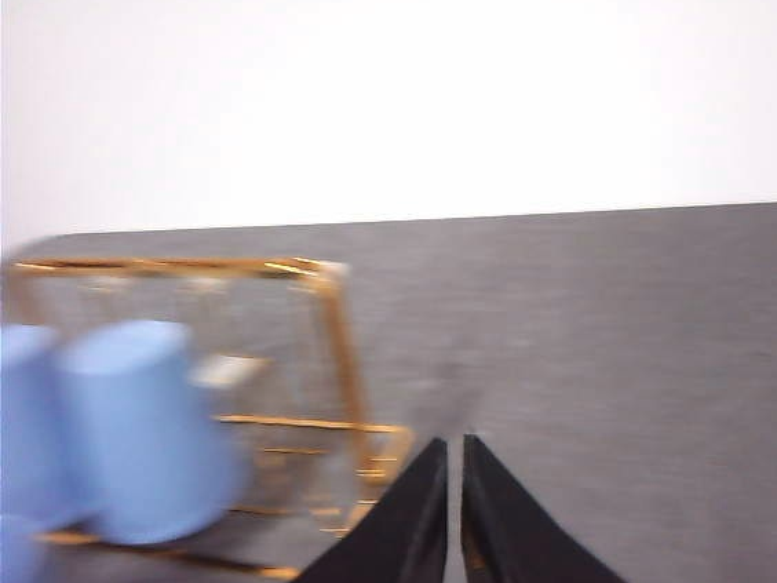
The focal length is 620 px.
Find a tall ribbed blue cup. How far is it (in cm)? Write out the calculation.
Location: (167, 463)
Endpoints: (132, 321), (176, 536)
Size in pixels = √((176 - 132)² + (536 - 321)²) = 219 px
Actual size ≈ 12.4 cm
Distance = focal length × actual size / size in pixels = 620 × 12.4 / 219 = 35.1 cm
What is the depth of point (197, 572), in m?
0.38
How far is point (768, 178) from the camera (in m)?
0.68
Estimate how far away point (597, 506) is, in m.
0.38
